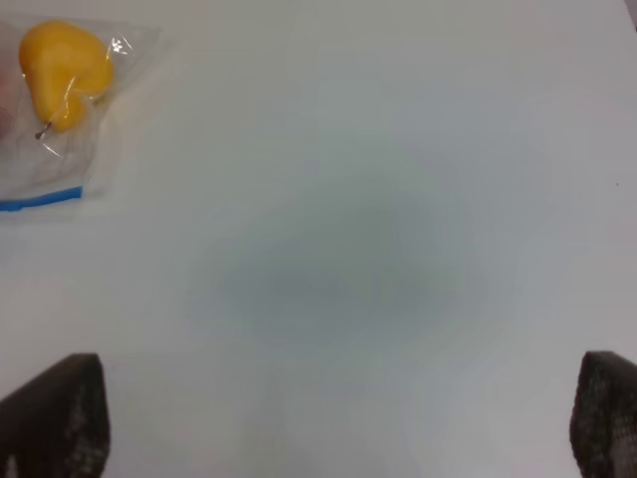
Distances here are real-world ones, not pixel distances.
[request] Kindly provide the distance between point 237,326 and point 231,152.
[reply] 5.5 inches.
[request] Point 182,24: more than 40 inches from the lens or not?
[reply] No.
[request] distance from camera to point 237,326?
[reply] 16.1 inches.
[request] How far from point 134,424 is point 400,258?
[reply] 8.3 inches.
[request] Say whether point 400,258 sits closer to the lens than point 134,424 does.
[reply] No.
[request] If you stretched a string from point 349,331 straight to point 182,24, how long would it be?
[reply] 12.0 inches.
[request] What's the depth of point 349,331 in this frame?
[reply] 16.1 inches.
